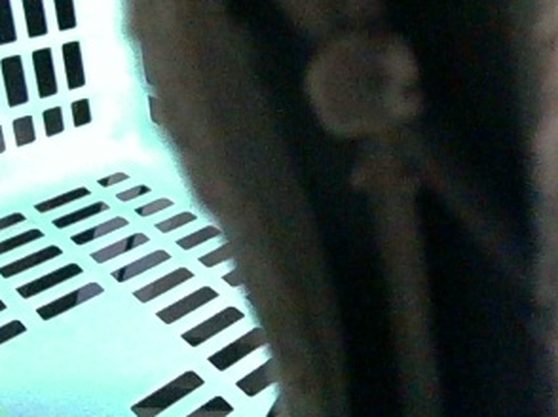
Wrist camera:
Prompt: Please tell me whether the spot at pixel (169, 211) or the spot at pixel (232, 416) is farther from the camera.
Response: The spot at pixel (169, 211).

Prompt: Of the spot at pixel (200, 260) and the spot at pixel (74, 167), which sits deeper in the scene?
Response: The spot at pixel (74, 167).

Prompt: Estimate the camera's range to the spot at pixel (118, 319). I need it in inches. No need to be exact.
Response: 11 inches.

